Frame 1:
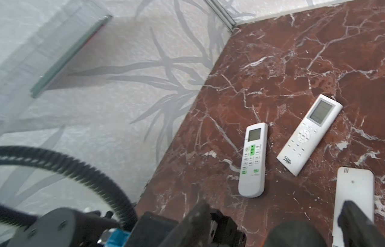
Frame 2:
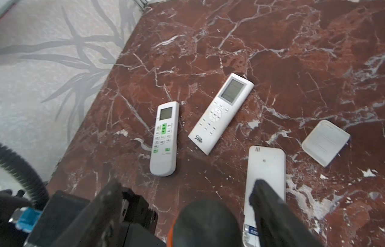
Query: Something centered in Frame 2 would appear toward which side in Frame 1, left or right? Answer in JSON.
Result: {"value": "right"}
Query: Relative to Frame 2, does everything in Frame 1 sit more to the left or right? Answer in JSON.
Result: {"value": "right"}
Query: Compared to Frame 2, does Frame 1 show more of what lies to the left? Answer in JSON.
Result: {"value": "yes"}
